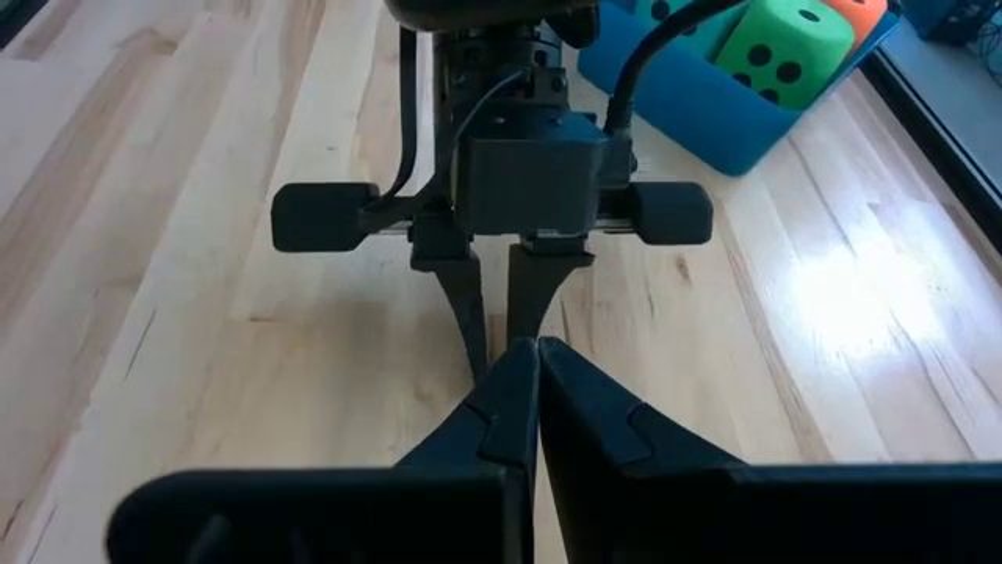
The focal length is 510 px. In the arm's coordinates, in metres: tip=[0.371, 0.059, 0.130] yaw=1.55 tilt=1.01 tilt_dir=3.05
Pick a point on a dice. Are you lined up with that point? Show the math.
Dice: pixel (785, 52)
Going straight down, the gripper lands at: (483, 518)
Gap right in the picture ≈ 0.214 m
Gap up in the picture ≈ 0.313 m
Picture right, in the arm's axes = (cos(yaw), sin(yaw)) = (cos(1.55), sin(1.55)) = (0.021, 1.000)
Picture up, in the arm's axes = (-sin(yaw), cos(yaw)) = (-1.000, 0.021)
Move = gap right × picture right + gap up × picture up = 0.214 × (0.021, 1.000) + 0.313 × (-1.000, 0.021) = (-0.309, 0.221) m
Target = tip + move = (0.371, 0.059) + (-0.309, 0.221) = (0.062, 0.280) m
Distance to move = √((-0.309)² + 0.221²) = 0.380 m
Lined up (within 0.02 m)? 0.380 ≥ 0.02, so no
